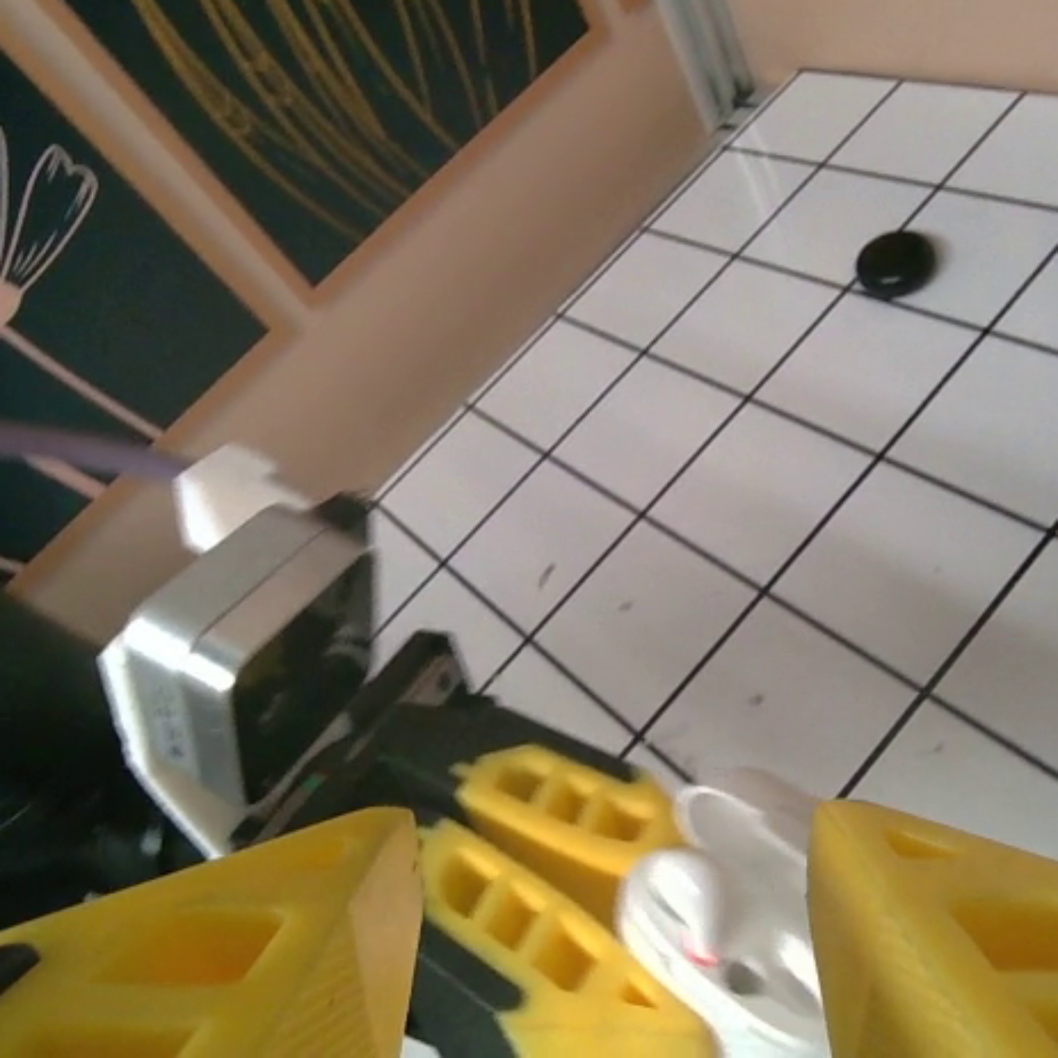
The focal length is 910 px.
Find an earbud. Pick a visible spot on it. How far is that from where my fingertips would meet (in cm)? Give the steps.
Where the fingertips would meet: pixel (613, 852), depth ≈ 9.3 cm
Earbud: pixel (688, 885), depth ≈ 15.8 cm
Ahead = object depth - fingertip depth = 15.8 - 9.3 = 6.5 cm
Right of the fingertips ≈ 1.5 cm
Down from the fingertips ≈ 3.0 cm
Straight-line distance = √(ahead² + right² + down²) = √(6.5² + 1.5² + 3.0²) = 7.3 cm
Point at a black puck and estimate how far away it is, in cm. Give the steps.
Location: (896, 263)
Edge pixels: (858, 265), (935, 265)
Size in the image = 935 - 858 = 77 px
Actual size ≈ 4.6 cm
Distance from the camera = focal length · actual size / size in the image = 910 · 4.6 / 77 = 54.4 cm
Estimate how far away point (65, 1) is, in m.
0.505
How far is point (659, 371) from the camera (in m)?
0.613
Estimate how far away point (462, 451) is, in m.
0.655
